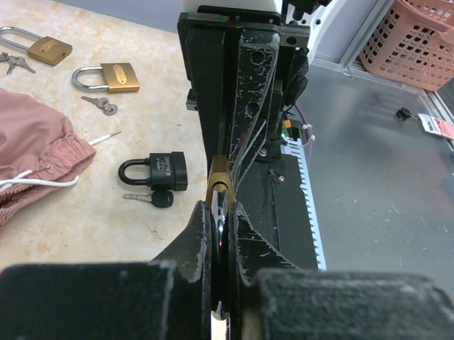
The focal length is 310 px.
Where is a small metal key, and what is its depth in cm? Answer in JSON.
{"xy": [161, 197], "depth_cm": 40.1}
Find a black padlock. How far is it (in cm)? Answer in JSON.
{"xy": [167, 178], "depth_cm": 39.8}
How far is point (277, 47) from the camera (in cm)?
16.7
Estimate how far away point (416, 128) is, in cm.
69.1
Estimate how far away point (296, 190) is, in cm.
47.5
